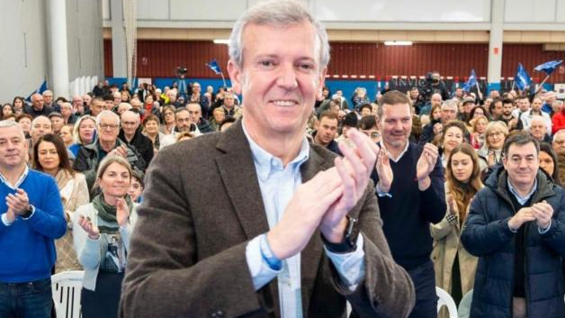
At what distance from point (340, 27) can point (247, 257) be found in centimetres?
2022

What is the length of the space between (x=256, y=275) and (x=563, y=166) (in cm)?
494

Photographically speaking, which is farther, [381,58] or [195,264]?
[381,58]

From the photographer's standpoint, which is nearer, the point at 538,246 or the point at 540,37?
the point at 538,246

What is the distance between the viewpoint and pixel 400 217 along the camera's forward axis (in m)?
3.59

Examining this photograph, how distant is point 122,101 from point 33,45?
4.46 meters

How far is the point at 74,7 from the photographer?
1871cm

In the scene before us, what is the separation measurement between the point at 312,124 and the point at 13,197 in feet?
13.0

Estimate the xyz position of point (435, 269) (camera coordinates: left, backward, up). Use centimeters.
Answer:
(-99, -449, -72)

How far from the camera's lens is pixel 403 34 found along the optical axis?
21067 millimetres

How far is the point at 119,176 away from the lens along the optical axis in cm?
375

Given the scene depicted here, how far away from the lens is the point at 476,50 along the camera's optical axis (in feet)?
73.5

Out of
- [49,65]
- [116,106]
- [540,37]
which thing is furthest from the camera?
[540,37]

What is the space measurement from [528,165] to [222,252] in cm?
269

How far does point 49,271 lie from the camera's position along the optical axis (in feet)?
12.1

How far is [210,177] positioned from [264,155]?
120mm

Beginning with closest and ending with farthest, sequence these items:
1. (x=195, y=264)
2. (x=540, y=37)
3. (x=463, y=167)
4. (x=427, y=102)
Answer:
(x=195, y=264) → (x=463, y=167) → (x=427, y=102) → (x=540, y=37)

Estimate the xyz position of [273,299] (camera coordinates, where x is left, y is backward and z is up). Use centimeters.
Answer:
(2, -122, -25)

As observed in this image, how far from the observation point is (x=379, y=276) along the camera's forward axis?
1.23 m

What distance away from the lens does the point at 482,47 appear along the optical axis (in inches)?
875

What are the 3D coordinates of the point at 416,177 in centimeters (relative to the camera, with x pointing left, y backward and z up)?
(-69, -362, -10)

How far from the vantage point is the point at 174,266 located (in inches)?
46.9

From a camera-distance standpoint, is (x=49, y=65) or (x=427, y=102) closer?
(x=427, y=102)
